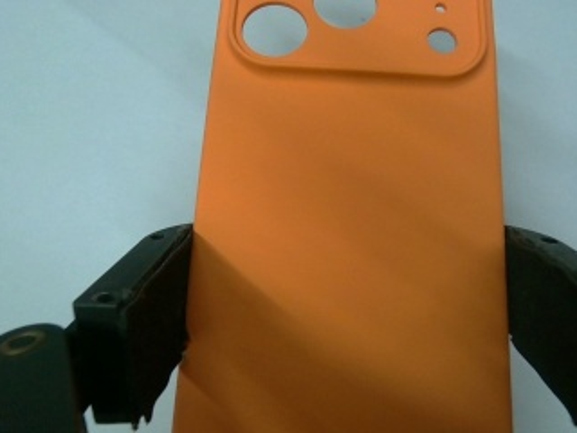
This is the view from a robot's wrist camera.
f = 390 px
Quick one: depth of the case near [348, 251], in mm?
81 mm.
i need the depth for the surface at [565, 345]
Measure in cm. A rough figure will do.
6 cm.
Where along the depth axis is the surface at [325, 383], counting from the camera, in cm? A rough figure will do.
8 cm.
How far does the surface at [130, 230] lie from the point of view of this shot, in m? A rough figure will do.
0.15 m.
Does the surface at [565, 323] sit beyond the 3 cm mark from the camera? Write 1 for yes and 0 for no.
1
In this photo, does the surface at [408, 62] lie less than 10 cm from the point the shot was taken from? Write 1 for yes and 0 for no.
1
